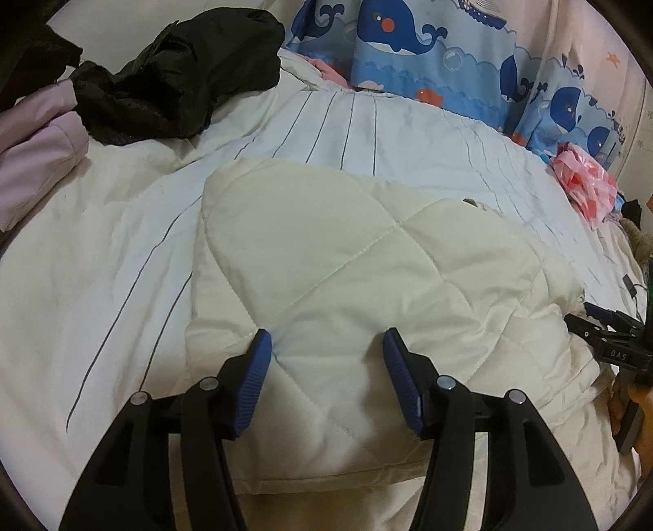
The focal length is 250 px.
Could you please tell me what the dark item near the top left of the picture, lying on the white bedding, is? It is a crumpled piece of black fabric, perhaps a garment.
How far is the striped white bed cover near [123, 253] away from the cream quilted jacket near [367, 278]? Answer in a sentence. Measured in 3D, the distance from the striped white bed cover near [123, 253] to the cream quilted jacket near [367, 278] is 0.213 metres.
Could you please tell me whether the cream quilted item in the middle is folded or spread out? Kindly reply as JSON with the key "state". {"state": "folded"}
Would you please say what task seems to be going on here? Grippers appear to be folding a quilted cream item on a bed.
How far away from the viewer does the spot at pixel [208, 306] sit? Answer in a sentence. The distance from the camera to the spot at pixel [208, 306] is 0.124 metres.
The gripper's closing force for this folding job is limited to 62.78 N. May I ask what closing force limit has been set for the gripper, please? 62.78 N
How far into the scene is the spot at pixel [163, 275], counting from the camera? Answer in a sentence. The spot at pixel [163, 275] is at a depth of 0.174 metres.
